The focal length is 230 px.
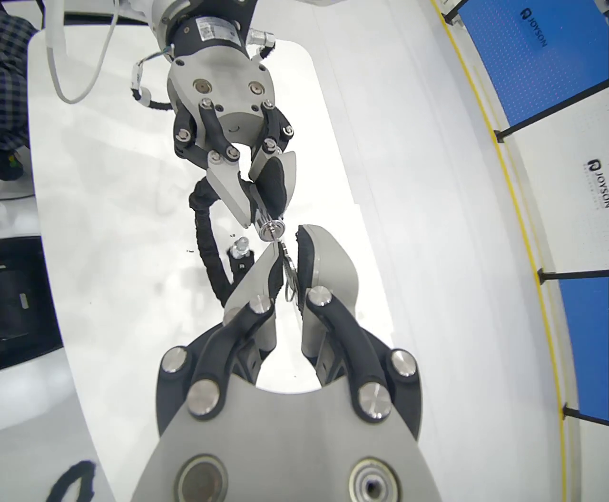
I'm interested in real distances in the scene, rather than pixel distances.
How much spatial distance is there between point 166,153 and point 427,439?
1892 millimetres

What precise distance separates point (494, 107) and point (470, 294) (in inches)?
84.92

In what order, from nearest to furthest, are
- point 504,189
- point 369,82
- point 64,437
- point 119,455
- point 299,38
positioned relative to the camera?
1. point 119,455
2. point 64,437
3. point 299,38
4. point 369,82
5. point 504,189

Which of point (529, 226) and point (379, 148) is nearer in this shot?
point (379, 148)

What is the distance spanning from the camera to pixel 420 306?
4.580 feet

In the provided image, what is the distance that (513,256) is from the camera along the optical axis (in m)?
1.954

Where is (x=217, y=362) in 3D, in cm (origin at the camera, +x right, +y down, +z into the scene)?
(-2.3, 3.5, 6.4)

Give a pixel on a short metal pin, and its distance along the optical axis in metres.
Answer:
(240, 246), 0.423 metres

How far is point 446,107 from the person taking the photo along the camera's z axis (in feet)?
6.340

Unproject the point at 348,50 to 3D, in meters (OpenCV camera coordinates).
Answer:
(0.362, -1.349, 1.542)

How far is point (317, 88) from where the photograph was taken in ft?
1.902

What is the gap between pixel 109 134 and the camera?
0.386 m

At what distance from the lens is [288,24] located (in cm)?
135.7

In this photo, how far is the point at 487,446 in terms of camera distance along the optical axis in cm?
143.6

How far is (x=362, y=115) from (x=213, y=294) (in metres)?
1.529

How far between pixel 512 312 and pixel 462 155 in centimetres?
141.2

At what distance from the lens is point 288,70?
0.554m

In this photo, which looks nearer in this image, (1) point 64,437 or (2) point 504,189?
(1) point 64,437
